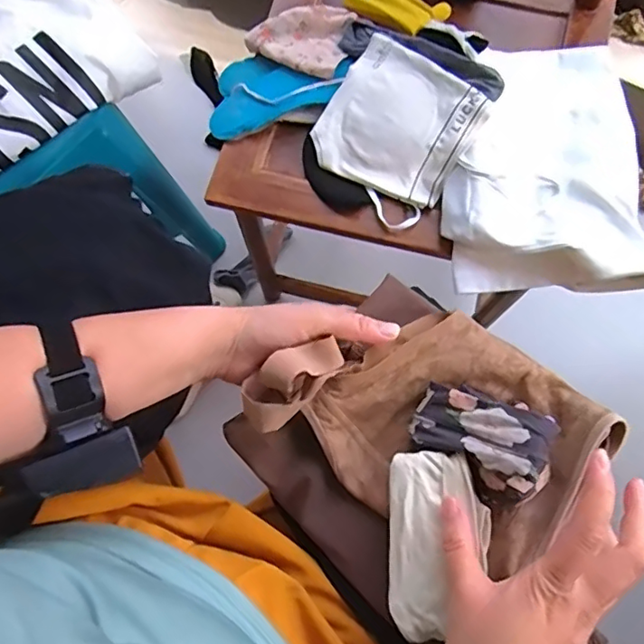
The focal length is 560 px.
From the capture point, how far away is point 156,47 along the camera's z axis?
1.143 metres

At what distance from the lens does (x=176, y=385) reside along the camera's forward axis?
40.8cm

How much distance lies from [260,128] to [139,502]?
1.509ft

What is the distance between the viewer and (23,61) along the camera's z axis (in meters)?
0.599

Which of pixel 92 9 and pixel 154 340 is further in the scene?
pixel 92 9

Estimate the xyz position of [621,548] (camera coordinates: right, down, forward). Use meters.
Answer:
(0.182, 0.138, 0.342)

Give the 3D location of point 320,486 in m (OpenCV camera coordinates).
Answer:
(-0.001, 0.124, 0.424)

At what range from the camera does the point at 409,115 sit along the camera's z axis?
2.115 ft

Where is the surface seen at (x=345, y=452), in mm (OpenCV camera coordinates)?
(18, 98, 421)

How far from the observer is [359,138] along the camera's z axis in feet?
2.149

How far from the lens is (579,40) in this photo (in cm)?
73.3

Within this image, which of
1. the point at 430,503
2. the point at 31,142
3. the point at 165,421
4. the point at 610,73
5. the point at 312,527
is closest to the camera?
the point at 430,503

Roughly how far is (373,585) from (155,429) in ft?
0.689

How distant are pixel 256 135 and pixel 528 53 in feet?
1.151

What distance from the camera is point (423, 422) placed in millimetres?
406

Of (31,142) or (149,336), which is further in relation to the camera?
(31,142)

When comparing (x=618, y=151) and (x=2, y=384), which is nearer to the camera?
(x=2, y=384)

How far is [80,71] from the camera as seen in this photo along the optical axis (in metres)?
0.632

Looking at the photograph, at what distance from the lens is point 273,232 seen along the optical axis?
97.3 cm

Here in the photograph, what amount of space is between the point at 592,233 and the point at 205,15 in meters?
0.947

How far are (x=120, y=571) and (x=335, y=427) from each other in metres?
0.170

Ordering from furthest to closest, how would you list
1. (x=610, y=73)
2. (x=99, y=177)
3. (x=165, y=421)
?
1. (x=610, y=73)
2. (x=99, y=177)
3. (x=165, y=421)

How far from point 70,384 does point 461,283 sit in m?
0.431
